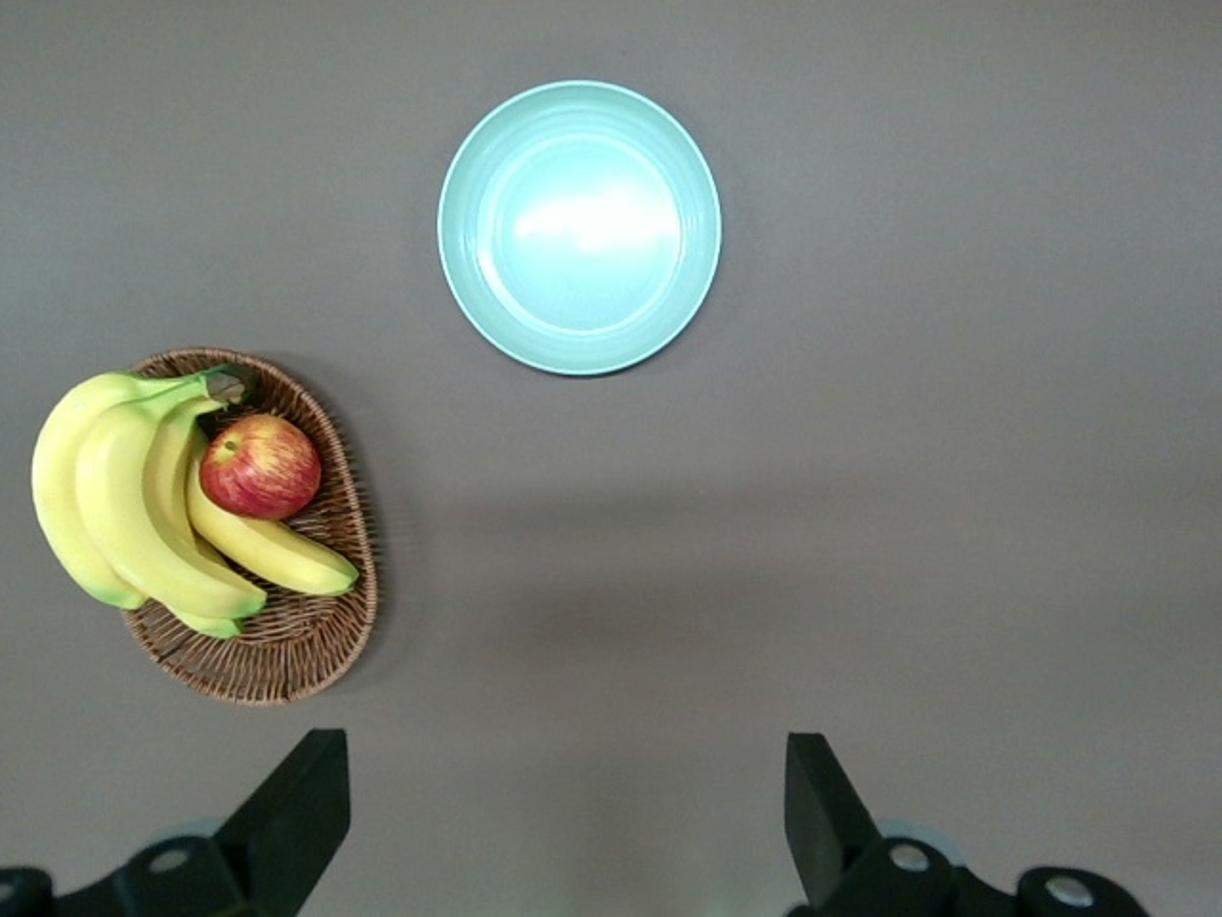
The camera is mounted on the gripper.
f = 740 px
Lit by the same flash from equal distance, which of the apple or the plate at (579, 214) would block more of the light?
The plate.
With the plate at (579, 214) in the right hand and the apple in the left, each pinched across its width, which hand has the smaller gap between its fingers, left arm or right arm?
Left arm.
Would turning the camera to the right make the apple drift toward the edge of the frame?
Yes.
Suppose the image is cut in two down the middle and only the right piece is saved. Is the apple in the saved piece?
No.
